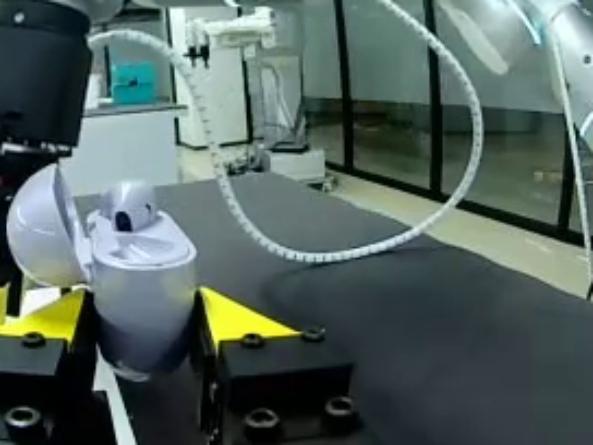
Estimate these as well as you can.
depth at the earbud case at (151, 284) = 11.4 centimetres
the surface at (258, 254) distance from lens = 44.3 centimetres
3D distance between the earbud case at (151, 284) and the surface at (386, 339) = 21.5 centimetres
